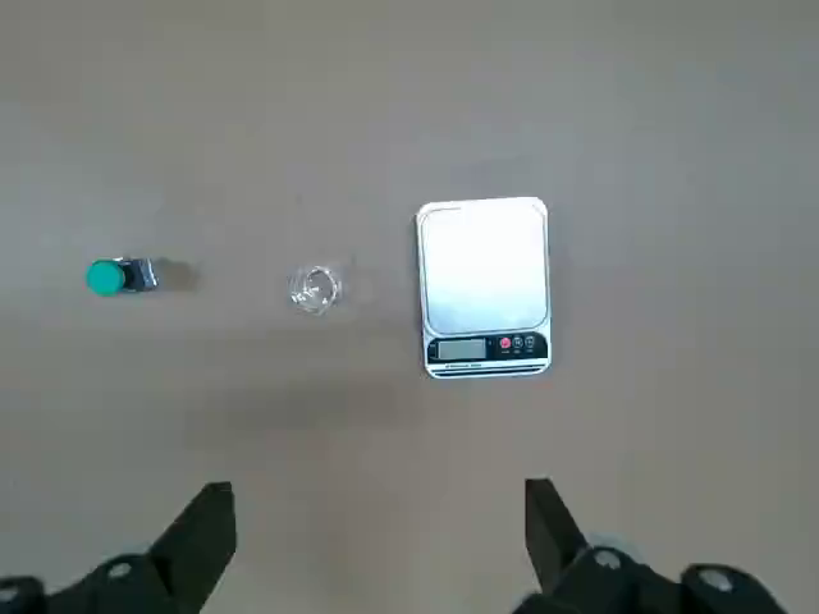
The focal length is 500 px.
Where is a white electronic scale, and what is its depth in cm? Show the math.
Location: (485, 288)
Edge pixels: (480, 200), (488, 376)
Span in the image = √((488 − 480)² + (376 − 200)²) = 176 px
Real span ≈ 20.3 cm
Depth = focal length × real span ÷ span in the image = 500 × 20.3 ÷ 176 = 57.7 cm
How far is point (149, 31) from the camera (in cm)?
56.2
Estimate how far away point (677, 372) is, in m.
0.59
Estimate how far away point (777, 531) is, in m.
0.62
